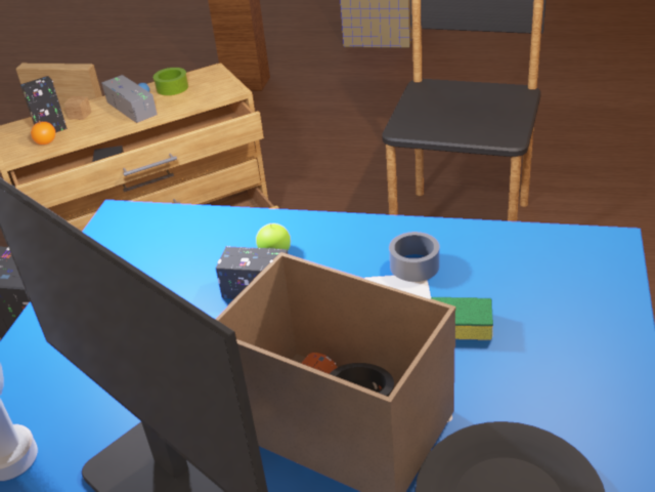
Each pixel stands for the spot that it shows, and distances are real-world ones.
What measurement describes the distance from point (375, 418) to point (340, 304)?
258 mm

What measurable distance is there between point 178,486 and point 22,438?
27.2cm

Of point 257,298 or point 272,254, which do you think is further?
point 272,254

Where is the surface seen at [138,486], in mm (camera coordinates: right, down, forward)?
(-281, 357, 1217)

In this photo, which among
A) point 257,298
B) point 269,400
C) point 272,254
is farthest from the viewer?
point 272,254

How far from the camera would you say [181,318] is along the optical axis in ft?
2.858

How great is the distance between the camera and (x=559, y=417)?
1266 millimetres

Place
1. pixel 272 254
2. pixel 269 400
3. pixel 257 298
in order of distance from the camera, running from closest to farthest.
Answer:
pixel 269 400
pixel 257 298
pixel 272 254

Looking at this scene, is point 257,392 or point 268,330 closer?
point 257,392

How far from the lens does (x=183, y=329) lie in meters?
0.883

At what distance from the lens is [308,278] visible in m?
1.288

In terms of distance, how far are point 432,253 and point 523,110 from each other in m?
1.168

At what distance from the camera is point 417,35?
8.722 feet

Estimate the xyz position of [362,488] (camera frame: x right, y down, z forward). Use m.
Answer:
(0.051, 0.350, 1.180)

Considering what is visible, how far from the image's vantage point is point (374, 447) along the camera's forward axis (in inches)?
43.55

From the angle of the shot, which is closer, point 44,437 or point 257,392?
point 257,392

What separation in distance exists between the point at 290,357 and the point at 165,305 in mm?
544

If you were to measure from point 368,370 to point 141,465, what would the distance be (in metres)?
0.377

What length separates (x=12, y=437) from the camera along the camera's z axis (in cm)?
125.2

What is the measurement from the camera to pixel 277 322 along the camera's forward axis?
133.5cm

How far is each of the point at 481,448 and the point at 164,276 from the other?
734 mm

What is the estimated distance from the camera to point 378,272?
158.7cm

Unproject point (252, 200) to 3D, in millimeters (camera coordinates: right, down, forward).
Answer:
(-265, -160, 2874)
